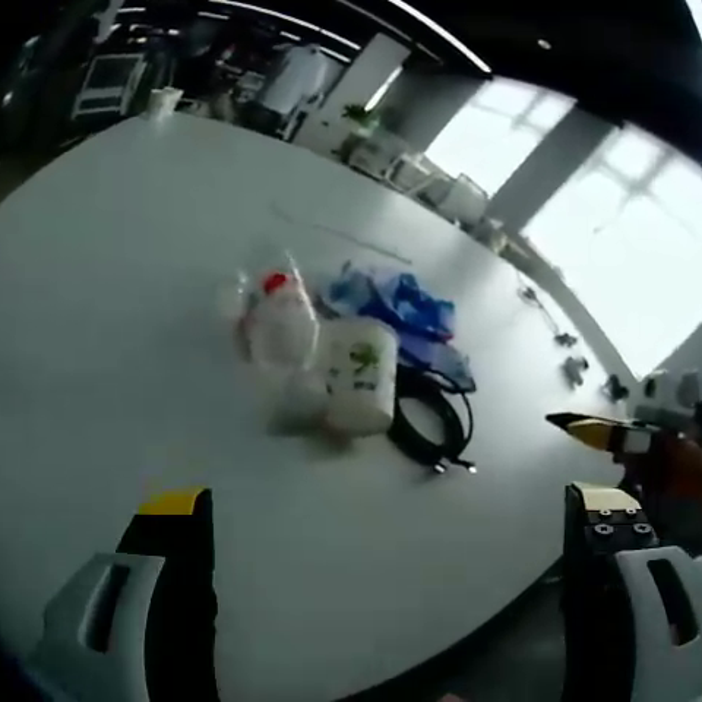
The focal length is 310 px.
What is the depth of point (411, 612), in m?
0.173
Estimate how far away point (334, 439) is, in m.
0.244
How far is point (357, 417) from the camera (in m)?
0.225
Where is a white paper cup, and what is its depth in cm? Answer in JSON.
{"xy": [360, 344], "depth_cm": 24.2}
